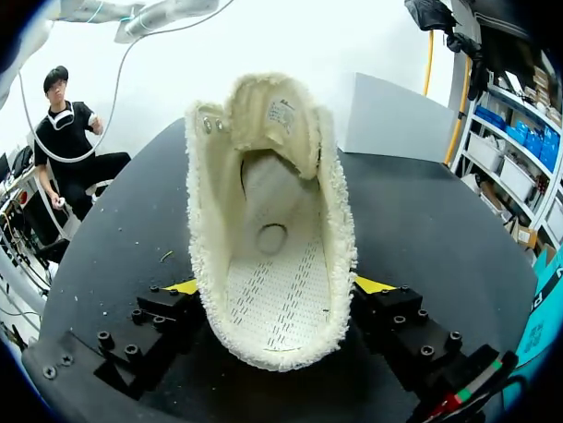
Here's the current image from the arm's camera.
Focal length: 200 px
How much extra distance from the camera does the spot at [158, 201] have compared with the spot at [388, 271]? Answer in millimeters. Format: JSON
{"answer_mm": 50}
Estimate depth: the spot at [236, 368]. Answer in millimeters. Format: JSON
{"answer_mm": 79}
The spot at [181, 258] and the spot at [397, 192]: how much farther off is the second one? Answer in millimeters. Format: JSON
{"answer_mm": 92}
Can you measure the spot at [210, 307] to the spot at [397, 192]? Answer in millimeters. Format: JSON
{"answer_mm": 246}
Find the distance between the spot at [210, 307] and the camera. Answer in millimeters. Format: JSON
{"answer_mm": 65}
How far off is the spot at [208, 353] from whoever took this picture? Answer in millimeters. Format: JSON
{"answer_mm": 84}
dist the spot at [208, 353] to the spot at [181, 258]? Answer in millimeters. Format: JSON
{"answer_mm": 73}
